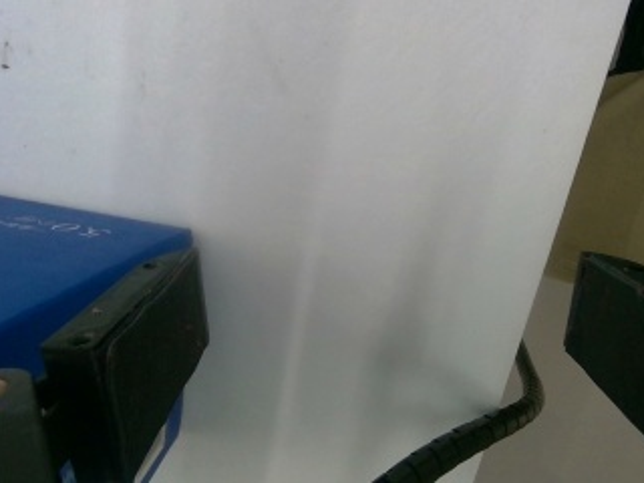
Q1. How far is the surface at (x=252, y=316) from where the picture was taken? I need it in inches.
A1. 7.2 in

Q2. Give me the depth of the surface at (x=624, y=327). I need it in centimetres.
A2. 7.9 cm

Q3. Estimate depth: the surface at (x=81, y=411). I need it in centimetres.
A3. 6.5 cm

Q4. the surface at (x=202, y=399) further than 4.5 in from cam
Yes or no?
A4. Yes

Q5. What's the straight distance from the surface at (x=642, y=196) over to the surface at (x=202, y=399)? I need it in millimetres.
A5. 284 mm

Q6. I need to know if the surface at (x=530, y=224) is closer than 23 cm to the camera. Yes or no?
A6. Yes

